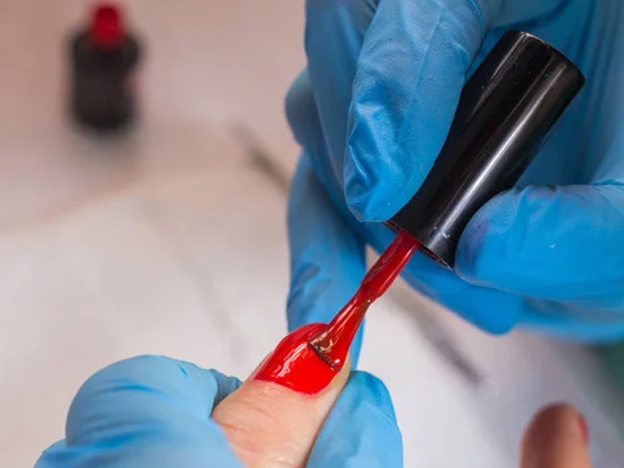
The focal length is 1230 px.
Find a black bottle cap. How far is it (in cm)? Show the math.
Pixel: (489, 139)
Opposite edges: (423, 250), (550, 46)
Span in the image = √((550 − 423)² + (250 − 46)²) = 240 px
Physical span ≈ 3.6 cm
Depth = focal length × physical span / span in the image = 1230 × 3.6 / 240 = 18.4 cm
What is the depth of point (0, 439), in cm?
24.1
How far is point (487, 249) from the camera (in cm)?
18.4
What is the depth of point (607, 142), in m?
0.200
